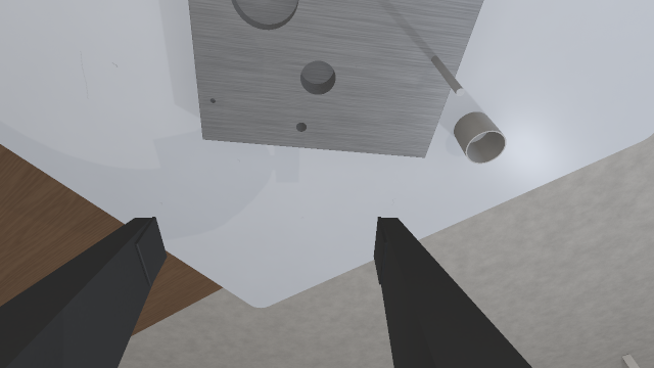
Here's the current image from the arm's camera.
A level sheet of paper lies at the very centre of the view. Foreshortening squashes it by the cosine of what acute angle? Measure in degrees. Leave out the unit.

40

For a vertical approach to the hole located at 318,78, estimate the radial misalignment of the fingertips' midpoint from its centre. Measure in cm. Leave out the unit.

2.8

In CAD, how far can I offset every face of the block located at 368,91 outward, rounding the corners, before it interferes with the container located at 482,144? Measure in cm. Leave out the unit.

3.0

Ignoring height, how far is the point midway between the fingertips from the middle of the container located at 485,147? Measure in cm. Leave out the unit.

18.6

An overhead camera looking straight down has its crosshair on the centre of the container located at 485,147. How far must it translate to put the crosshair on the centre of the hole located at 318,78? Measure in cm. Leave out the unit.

15.9

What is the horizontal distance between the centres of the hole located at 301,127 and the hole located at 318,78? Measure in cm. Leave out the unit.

4.5

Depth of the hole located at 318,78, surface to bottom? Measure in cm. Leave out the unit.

2.0

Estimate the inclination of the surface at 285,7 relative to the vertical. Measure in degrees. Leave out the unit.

90

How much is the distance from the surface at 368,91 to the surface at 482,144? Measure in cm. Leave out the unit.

13.4

